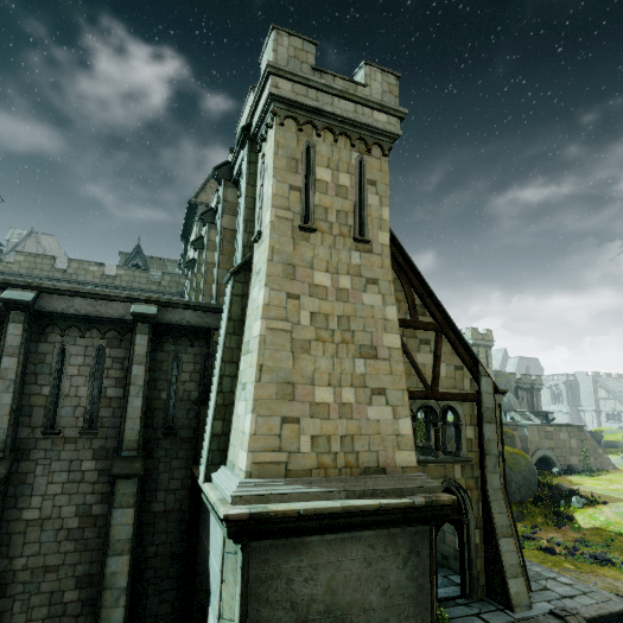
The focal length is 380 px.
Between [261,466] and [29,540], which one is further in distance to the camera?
[29,540]

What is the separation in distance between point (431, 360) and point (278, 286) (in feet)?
22.7

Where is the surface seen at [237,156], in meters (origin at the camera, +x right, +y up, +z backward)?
(-2.55, 5.31, -13.24)

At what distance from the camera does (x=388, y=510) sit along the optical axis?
797cm

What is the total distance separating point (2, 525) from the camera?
910 cm

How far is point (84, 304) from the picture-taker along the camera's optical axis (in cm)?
1097

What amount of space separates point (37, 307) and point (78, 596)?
26.0 feet

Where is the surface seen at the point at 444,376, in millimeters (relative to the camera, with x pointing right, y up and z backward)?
(4618, -2309, -13458)

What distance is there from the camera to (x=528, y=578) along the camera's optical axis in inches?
506

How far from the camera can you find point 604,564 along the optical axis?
60.9 feet

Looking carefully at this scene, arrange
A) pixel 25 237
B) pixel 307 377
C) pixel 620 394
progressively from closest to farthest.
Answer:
pixel 307 377, pixel 25 237, pixel 620 394

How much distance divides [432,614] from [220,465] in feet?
18.8

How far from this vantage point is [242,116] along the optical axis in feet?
43.9

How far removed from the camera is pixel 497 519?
12531 mm

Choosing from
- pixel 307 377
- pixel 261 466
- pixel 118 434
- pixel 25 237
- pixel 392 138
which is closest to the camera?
pixel 261 466

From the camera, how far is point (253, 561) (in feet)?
22.5

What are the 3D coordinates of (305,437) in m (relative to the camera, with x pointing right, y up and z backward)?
(-0.14, -2.80, -8.28)

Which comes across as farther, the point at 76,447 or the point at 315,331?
the point at 76,447

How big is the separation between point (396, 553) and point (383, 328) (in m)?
5.18

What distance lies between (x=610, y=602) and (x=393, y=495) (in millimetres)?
10486

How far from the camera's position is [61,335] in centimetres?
1065

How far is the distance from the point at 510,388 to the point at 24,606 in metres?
56.9

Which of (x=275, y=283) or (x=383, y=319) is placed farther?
(x=383, y=319)
